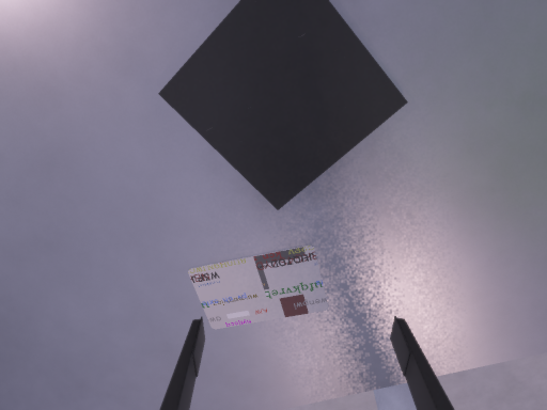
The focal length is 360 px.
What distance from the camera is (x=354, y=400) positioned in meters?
1.28

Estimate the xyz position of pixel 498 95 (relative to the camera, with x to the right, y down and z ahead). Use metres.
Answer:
(0.117, -0.057, 0.187)

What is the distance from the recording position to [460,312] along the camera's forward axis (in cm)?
24.7

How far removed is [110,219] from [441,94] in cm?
20.6

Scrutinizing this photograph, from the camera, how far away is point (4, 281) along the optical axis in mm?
251

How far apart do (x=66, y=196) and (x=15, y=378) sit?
0.601 ft

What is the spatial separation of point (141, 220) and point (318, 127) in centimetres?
12.4

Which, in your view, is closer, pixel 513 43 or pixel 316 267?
pixel 513 43

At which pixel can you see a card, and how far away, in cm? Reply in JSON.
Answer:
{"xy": [260, 287], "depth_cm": 24.4}

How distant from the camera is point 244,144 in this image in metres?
0.20

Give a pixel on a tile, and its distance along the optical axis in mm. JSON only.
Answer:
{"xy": [282, 93], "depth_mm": 185}

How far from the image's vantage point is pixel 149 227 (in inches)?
9.00

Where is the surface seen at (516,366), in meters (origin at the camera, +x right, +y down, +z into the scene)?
(0.798, 0.531, 1.179)

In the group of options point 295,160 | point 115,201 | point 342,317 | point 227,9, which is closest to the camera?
point 227,9

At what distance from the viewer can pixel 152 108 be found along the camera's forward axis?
19.7 centimetres

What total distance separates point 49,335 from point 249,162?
21.0 cm

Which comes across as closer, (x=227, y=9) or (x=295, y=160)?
(x=227, y=9)

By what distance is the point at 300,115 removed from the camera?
0.620 feet

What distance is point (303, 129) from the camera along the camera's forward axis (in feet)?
0.63
